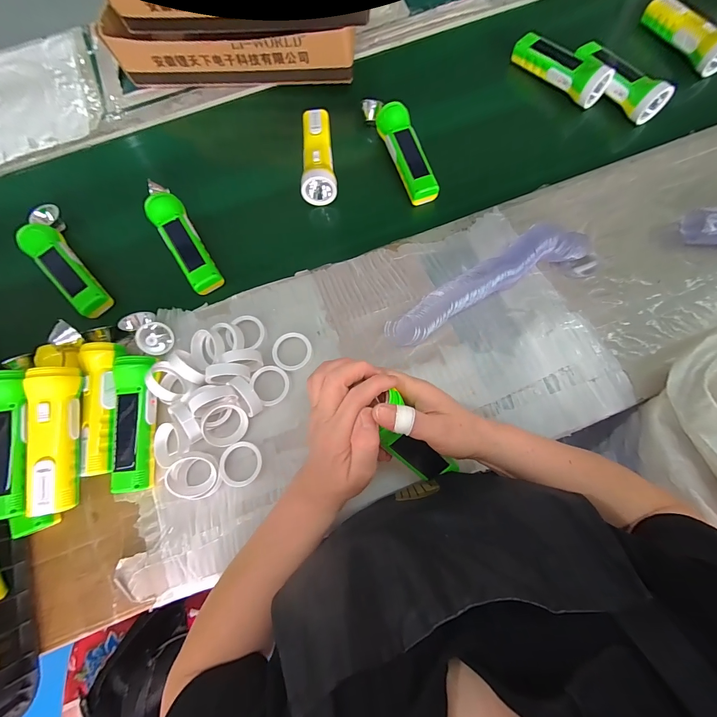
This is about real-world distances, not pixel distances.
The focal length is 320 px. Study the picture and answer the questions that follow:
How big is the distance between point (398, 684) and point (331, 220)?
0.553 m

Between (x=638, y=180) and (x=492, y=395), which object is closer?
(x=492, y=395)

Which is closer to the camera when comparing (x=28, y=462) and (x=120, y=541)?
(x=28, y=462)

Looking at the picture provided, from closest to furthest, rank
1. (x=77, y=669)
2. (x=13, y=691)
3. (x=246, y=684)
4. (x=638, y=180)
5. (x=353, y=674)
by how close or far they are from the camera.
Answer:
(x=353, y=674) → (x=246, y=684) → (x=13, y=691) → (x=638, y=180) → (x=77, y=669)

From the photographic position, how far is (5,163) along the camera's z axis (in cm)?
51.3

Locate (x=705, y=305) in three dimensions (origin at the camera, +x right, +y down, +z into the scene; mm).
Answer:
(478, -74, 445)

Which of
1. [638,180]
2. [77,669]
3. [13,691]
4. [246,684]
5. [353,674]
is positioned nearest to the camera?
[353,674]

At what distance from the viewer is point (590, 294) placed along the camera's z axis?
451 mm

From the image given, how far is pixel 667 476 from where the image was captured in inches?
14.22

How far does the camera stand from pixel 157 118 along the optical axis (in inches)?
20.96

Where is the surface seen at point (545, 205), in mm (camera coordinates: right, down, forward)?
(271, -222, 470)

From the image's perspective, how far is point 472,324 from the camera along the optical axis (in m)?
0.452

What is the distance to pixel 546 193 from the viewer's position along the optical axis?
18.82 inches

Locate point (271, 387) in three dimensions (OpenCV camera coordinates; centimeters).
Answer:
(-11.9, 4.0, 43.9)

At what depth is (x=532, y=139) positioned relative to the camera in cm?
58.4

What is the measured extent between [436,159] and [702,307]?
528 millimetres

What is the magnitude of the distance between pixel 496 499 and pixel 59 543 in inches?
19.60

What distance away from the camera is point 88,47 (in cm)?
56.1

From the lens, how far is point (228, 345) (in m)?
0.432

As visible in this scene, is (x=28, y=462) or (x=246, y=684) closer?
(x=246, y=684)

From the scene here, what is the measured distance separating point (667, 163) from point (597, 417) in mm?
391

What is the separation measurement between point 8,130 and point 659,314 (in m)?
1.029

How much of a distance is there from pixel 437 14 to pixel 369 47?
12.6 centimetres
